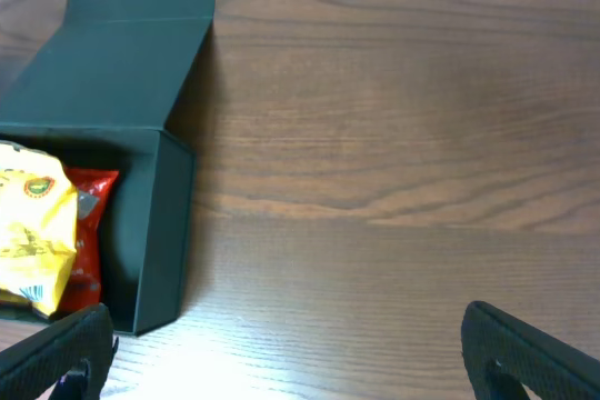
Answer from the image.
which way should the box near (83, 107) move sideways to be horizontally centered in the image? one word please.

right

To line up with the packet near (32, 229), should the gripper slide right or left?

left

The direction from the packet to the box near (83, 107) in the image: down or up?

up

